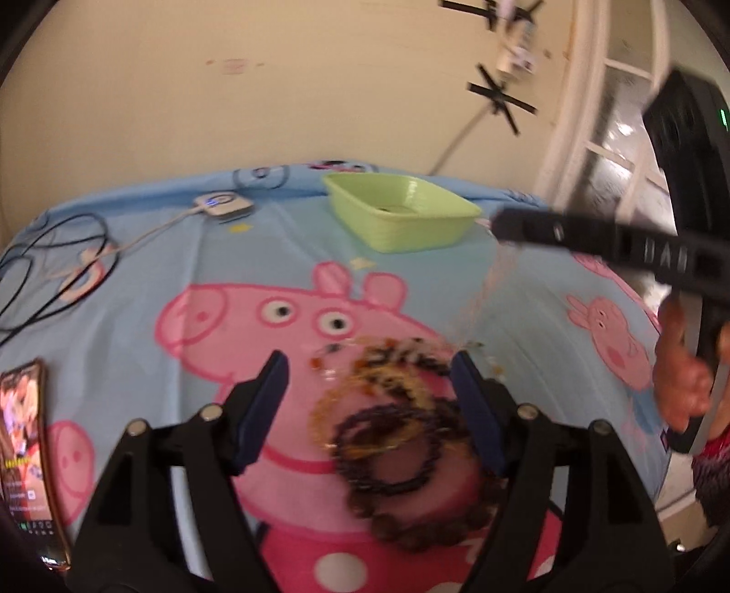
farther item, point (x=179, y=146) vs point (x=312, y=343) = point (x=179, y=146)
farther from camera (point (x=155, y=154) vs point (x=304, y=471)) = point (x=155, y=154)
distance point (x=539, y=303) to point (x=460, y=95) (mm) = 415
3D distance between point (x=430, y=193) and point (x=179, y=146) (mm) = 398
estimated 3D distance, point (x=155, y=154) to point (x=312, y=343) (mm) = 387
